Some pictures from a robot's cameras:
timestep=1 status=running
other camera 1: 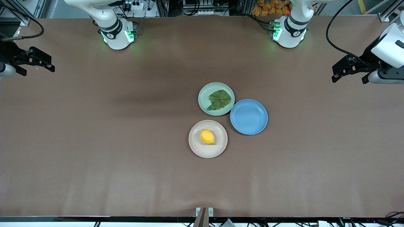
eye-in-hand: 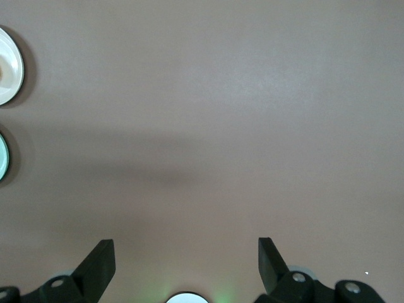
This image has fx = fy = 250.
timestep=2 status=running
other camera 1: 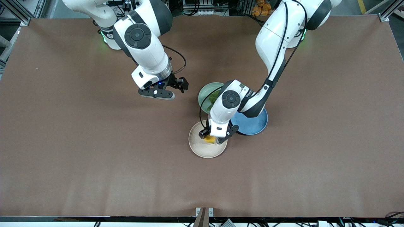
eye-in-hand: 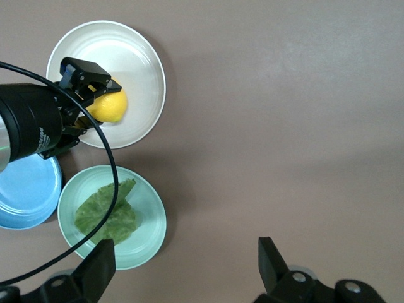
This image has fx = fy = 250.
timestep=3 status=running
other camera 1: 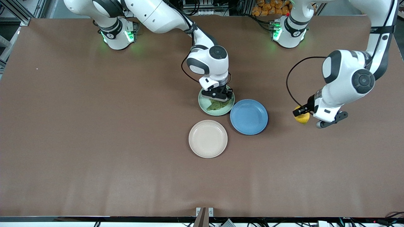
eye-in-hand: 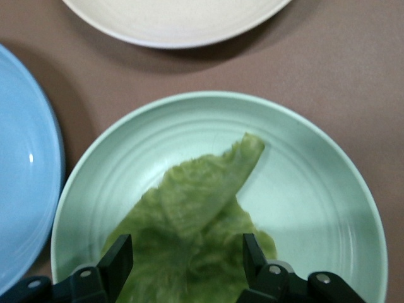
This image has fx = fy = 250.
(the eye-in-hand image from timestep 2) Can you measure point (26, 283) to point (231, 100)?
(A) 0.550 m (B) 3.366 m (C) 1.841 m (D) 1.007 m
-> A
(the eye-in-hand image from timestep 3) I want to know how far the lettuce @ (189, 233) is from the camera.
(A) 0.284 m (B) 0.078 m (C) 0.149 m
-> C
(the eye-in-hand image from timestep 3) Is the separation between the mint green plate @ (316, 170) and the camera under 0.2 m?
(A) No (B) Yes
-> B
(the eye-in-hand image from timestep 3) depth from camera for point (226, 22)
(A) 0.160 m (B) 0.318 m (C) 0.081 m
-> A
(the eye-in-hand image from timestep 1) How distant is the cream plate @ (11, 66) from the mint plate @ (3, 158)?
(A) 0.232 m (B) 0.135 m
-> A
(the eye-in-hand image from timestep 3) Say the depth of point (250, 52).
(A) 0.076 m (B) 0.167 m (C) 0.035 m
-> B
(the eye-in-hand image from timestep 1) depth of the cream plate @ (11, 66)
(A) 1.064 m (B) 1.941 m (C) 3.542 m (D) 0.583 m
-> D
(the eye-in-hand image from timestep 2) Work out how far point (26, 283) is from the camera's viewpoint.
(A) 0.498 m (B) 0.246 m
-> A
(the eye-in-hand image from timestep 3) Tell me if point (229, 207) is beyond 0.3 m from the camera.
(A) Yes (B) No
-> B
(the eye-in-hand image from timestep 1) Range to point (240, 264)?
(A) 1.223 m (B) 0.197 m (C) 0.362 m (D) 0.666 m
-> D
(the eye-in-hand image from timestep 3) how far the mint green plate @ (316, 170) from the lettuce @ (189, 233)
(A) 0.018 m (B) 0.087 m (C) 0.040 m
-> B
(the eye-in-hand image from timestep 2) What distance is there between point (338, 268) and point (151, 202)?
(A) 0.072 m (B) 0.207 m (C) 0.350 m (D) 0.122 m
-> C
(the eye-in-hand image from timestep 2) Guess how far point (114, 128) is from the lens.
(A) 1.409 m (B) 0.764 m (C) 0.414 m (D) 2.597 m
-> C
